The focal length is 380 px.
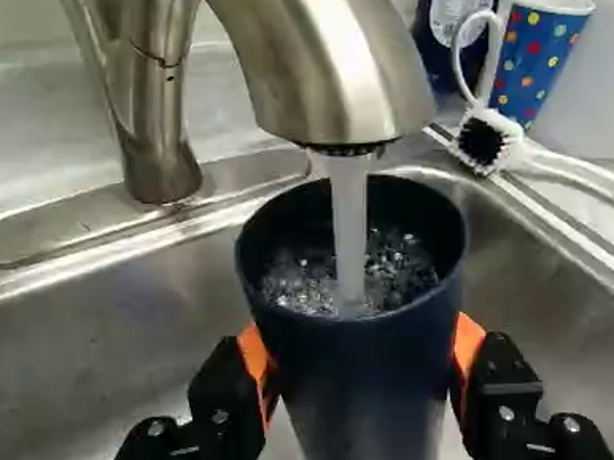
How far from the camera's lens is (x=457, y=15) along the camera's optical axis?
39.5 cm

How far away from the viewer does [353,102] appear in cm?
9.7

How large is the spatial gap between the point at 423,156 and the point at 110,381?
366 mm

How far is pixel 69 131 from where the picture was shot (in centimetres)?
35.1

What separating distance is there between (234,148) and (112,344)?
0.674 feet

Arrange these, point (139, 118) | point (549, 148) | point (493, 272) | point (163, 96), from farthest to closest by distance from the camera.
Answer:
1. point (549, 148)
2. point (493, 272)
3. point (139, 118)
4. point (163, 96)

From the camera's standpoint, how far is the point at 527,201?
0.349m

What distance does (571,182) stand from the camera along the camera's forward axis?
36.9 cm

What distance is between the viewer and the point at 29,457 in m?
0.340

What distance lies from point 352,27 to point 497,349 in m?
0.113

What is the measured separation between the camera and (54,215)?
316 mm

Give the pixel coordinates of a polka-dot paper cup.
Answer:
(533,61)

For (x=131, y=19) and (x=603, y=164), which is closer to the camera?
(x=131, y=19)

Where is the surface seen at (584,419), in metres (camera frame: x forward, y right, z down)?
(0.107, 0.088, 0.060)

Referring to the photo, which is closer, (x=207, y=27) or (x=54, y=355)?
(x=54, y=355)

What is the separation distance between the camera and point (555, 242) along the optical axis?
31.3 cm

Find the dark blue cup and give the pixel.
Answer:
[352, 400]

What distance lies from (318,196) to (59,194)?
28.5 centimetres

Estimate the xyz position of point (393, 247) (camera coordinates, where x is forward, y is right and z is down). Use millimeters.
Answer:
(145, 34, 7)
